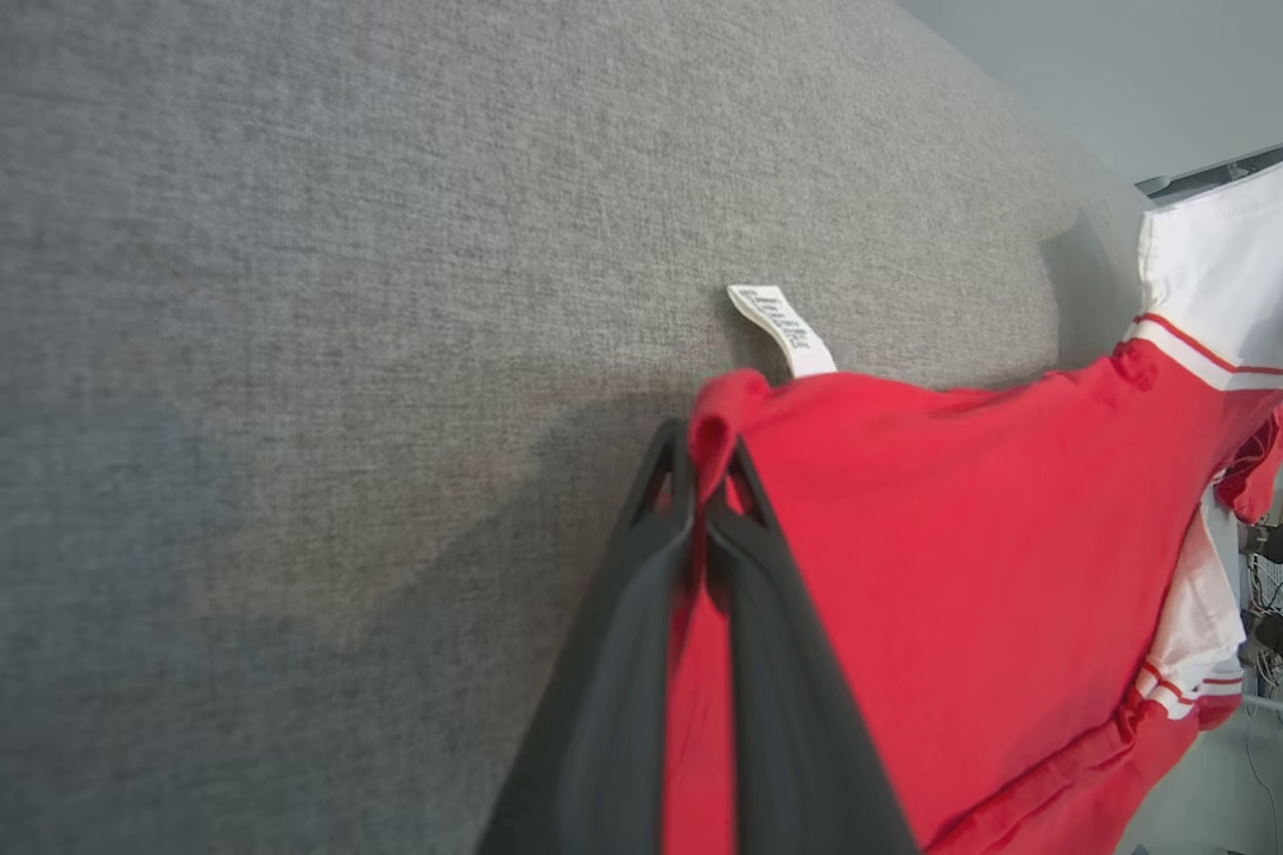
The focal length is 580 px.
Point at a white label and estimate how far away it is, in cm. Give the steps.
Position in the image: (782, 329)
Opposite edges: (747, 285), (821, 373)
Apparent size = sqrt((821 - 747)**2 + (373 - 285)**2) = 115 px
True size ~ 3.1 cm
Depth = focal length * true size / apparent size = 580 * 3.1 / 115 = 15.6 cm
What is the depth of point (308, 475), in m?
0.092
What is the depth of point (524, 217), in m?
0.118
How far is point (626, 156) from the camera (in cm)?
13.5
